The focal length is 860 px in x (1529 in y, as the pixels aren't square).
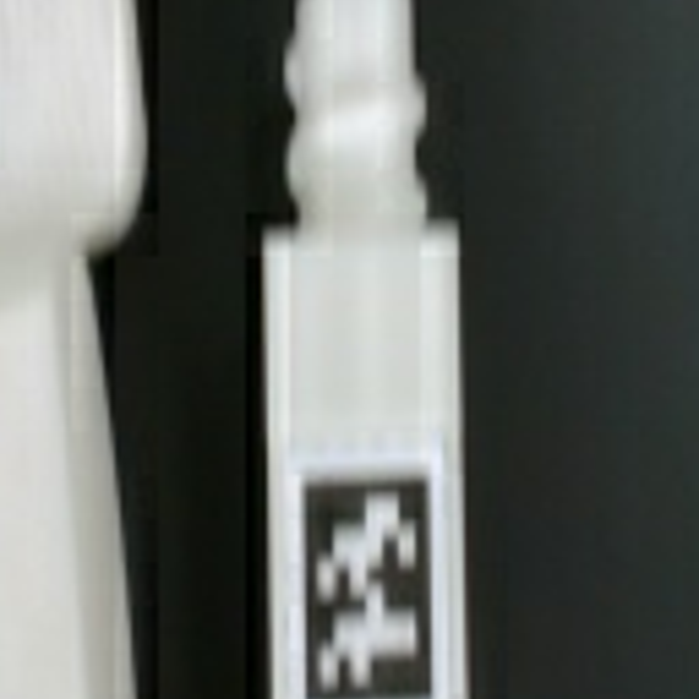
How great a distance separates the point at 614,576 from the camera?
0.161 m

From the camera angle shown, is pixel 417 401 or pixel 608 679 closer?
pixel 417 401

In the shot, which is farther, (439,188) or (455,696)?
(439,188)

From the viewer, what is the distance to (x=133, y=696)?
156 millimetres

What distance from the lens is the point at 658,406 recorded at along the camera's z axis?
163mm

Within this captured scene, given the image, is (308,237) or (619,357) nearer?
(308,237)

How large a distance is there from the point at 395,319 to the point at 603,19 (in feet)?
0.204

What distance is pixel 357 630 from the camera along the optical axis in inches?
5.13

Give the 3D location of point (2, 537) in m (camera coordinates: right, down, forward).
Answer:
(-0.053, 0.016, 0.130)

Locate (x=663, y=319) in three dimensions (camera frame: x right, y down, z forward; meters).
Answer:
(0.059, -0.003, 0.164)

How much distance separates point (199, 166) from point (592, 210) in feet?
0.244

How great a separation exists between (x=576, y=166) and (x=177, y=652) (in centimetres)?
9.1

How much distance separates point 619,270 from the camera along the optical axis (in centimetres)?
16.4

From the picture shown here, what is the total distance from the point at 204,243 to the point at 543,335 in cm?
6.5

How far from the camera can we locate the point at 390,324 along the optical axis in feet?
0.435

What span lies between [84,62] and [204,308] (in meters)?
0.034

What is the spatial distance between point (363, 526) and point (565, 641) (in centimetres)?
5.0

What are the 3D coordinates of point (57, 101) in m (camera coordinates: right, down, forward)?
(-0.048, -0.023, 0.143)

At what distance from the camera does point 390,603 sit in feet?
0.428

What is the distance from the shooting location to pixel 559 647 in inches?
6.29

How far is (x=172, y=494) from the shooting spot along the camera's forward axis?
160 millimetres
